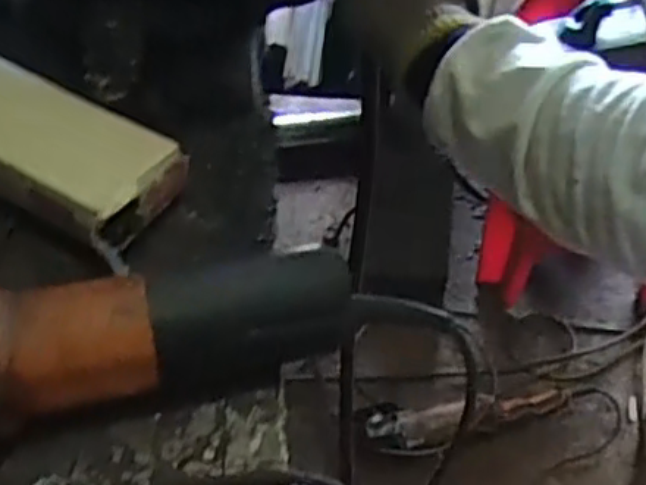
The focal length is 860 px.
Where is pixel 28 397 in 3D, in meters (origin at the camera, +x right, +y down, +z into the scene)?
(-0.141, 0.074, 0.409)

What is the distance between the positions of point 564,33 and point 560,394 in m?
0.606

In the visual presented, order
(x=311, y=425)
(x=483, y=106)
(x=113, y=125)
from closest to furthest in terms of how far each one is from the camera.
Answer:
(x=483, y=106)
(x=113, y=125)
(x=311, y=425)

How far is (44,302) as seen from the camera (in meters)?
0.417

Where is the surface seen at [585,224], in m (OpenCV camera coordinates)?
(0.133, -0.009, 0.439)

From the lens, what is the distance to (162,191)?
1.693 ft

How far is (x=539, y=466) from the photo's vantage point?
1.418 metres

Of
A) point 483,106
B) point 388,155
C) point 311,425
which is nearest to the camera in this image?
point 483,106

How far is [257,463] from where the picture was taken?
1.445ft

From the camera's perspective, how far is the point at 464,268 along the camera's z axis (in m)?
1.630

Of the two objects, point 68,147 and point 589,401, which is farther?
point 589,401

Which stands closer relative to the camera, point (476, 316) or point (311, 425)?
point (311, 425)

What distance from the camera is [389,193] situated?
1353 millimetres

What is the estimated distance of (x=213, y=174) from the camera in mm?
560

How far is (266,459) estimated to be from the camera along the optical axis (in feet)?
1.446

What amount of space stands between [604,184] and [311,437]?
2.769 feet

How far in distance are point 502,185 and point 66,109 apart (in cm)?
27.2

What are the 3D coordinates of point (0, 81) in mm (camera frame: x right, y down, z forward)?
(-205, -102, 546)

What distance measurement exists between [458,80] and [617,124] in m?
0.093

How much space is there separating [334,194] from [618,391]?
0.647 m

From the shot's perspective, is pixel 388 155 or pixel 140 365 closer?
pixel 140 365

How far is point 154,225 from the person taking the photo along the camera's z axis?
1.691 ft

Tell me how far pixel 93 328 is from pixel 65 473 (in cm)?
8.1
